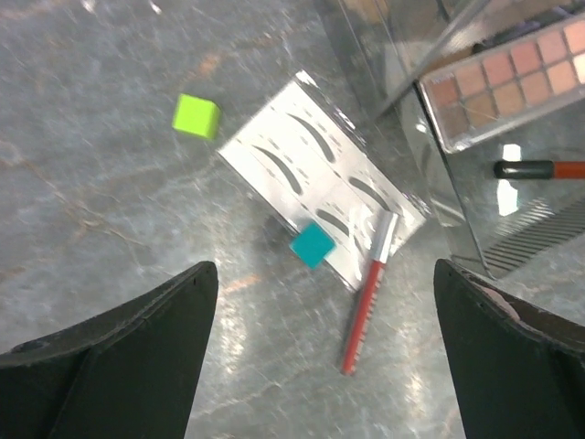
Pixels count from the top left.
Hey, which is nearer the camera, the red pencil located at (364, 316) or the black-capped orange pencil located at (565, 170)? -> the black-capped orange pencil
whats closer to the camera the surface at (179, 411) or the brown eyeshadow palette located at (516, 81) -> the surface at (179, 411)
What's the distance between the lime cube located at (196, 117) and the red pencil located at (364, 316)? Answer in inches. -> about 7.5 inches
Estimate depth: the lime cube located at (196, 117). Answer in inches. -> about 11.2 inches
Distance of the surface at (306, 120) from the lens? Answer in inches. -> about 12.2 inches
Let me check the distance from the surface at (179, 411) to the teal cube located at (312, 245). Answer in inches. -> about 7.2 inches
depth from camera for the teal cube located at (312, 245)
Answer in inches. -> about 11.2 inches
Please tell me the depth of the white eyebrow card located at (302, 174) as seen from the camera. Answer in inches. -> about 12.2 inches
